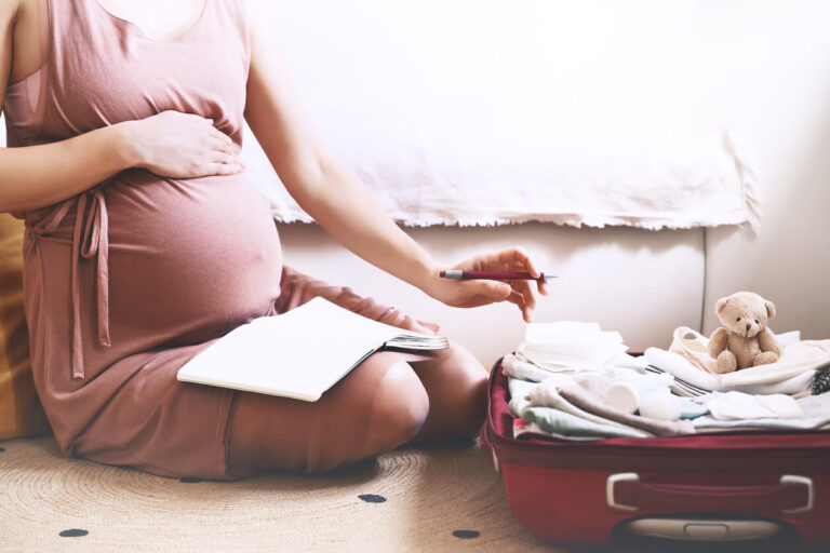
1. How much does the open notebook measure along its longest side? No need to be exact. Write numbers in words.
Thirty-two centimetres
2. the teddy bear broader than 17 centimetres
Nope
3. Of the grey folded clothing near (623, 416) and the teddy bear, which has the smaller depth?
The grey folded clothing
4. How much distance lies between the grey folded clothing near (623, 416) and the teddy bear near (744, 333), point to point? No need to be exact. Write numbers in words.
Thirty-two centimetres
